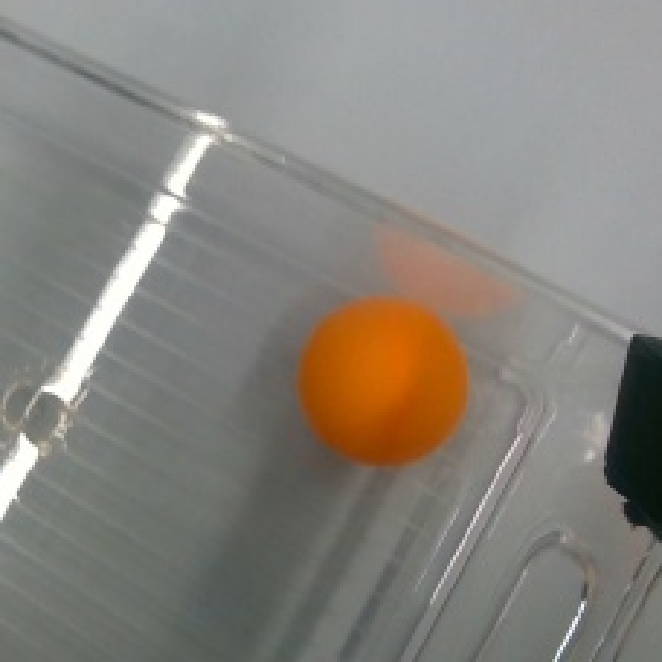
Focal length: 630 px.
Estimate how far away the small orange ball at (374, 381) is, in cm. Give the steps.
True span: about 3.8 cm
Edges: (300, 381), (468, 381)
Span in pixels = 468 - 300 = 168 px
Depth = focal length * true span / span in pixels = 630 * 3.8 / 168 = 14.2 cm
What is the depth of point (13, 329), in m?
0.194
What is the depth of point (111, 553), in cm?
18.4
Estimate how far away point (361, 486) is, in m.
0.176
